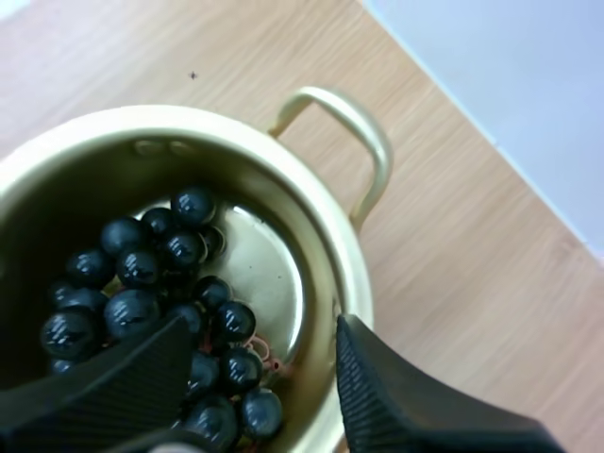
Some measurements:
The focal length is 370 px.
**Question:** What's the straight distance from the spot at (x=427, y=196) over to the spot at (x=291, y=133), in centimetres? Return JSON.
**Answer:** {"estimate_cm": 9.3}

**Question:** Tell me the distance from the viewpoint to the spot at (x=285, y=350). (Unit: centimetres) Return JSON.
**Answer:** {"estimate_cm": 20.4}

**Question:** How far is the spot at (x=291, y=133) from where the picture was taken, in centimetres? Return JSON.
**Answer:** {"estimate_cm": 22.4}

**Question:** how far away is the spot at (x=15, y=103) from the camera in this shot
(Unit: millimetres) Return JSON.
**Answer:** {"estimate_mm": 214}

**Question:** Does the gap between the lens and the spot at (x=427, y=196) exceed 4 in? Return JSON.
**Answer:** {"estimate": true}

